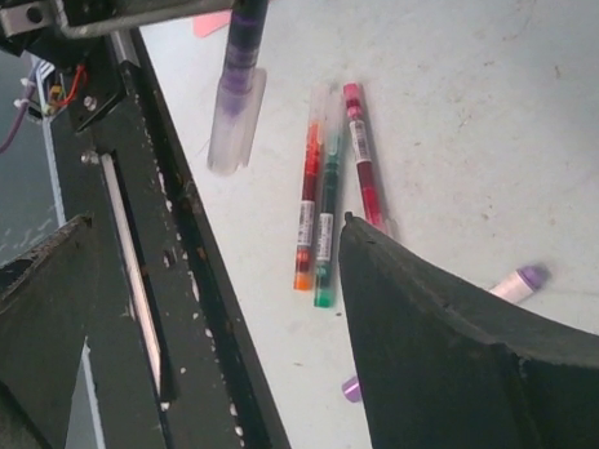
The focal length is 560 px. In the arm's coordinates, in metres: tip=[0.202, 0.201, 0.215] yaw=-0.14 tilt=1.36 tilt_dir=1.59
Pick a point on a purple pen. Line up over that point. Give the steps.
Purple pen: at (528, 278)
Where the gripper would land: (448, 314)
Gap right in the image ≈ 0.044 m
Gap up in the image ≈ 0.013 m
Image right, in the arm's axes = (cos(yaw), sin(yaw)) = (cos(-0.14), sin(-0.14)) = (0.990, -0.140)
Image up, in the arm's axes = (-sin(yaw), cos(yaw)) = (0.140, 0.990)
Move = gap right · image right + gap up · image up = 0.044 · (0.990, -0.140) + 0.013 · (0.140, 0.990) = (0.045, 0.007) m
Goal = tip + move = (0.202, 0.201) + (0.045, 0.007) = (0.247, 0.208) m
Distance to move = √(0.045² + 0.007²) = 0.046 m
Lined up to begin with (within 0.02 m)? 0.046 ≥ 0.02, so no
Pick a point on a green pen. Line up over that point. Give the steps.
Green pen: at (335, 109)
Where the gripper would land: (448, 314)
Gap right in the image ≈ -0.052 m
Gap up in the image ≈ 0.143 m
Image right, in the arm's axes = (cos(yaw), sin(yaw)) = (cos(-0.14), sin(-0.14)) = (0.990, -0.140)
Image up, in the arm's axes = (-sin(yaw), cos(yaw)) = (0.140, 0.990)
Move = gap right · image right + gap up · image up = -0.052 · (0.990, -0.140) + 0.143 · (0.140, 0.990) = (-0.031, 0.149) m
Goal = tip + move = (0.202, 0.201) + (-0.031, 0.149) = (0.171, 0.350) m
Distance to move = √((-0.031)² + 0.149²) = 0.152 m
Lined up to begin with (within 0.02 m)? 0.152 ≥ 0.02, so no
